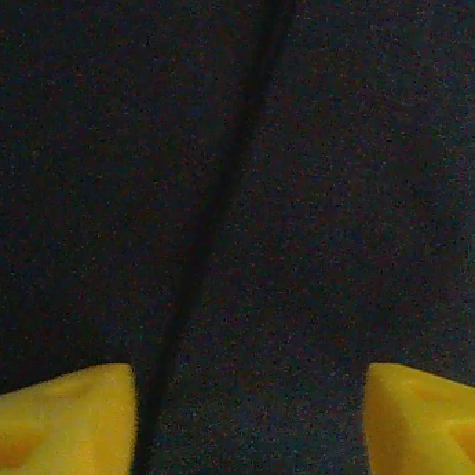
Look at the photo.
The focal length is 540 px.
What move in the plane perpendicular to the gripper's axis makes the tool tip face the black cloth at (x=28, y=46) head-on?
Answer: left: 33 millimeters / up: 57 millimeters
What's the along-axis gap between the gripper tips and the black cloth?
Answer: 12 millimeters
